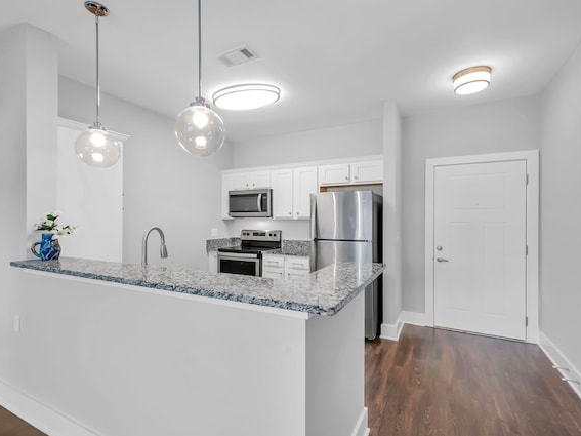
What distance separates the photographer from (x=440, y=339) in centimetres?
343

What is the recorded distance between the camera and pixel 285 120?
4.17m

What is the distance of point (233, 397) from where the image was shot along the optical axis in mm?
1253

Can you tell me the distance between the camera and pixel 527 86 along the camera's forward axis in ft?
10.2

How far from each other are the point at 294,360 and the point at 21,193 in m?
2.22

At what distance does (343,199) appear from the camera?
350cm

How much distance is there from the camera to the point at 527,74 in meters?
2.83

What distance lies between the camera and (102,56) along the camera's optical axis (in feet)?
8.16

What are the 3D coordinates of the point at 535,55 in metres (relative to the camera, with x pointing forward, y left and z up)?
(2.50, -2.01, 1.33)

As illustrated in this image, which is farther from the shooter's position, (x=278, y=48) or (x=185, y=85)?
(x=185, y=85)

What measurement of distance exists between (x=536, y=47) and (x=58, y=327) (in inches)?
155

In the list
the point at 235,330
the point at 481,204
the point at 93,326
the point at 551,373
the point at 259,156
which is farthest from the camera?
the point at 259,156

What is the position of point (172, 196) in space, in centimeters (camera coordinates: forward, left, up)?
(395, 153, 28)

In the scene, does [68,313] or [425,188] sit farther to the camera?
[425,188]

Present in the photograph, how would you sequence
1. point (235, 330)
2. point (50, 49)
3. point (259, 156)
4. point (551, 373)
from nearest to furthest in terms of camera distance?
point (235, 330) < point (50, 49) < point (551, 373) < point (259, 156)

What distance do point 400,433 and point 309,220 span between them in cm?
257

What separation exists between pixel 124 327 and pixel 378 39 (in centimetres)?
252

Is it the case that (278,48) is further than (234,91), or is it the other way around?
(234,91)

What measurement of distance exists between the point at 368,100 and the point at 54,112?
2918mm

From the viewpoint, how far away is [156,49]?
2.39m

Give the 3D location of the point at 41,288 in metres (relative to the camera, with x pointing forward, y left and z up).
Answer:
(1.98, 1.62, -0.46)

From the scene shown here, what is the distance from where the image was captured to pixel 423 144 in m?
3.88

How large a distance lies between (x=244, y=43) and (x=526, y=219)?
11.1 feet
